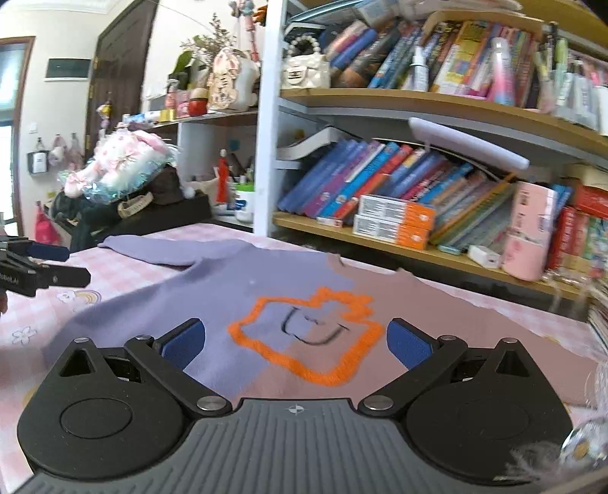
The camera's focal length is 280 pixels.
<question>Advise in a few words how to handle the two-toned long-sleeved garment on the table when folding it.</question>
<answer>Smooth it flat, fold sleeves inward</answer>
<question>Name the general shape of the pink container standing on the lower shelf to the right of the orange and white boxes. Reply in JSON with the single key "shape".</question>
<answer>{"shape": "cylinder"}</answer>
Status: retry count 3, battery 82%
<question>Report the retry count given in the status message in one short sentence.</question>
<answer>The retry count is 3.</answer>
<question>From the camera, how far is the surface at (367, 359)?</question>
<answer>24.2 cm</answer>
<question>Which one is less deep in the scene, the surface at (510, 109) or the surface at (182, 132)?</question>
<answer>the surface at (510, 109)</answer>
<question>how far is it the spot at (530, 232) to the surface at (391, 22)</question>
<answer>50.2 cm</answer>
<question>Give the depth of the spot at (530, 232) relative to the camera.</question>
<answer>34.7 cm</answer>
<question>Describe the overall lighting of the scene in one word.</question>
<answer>Bright</answer>
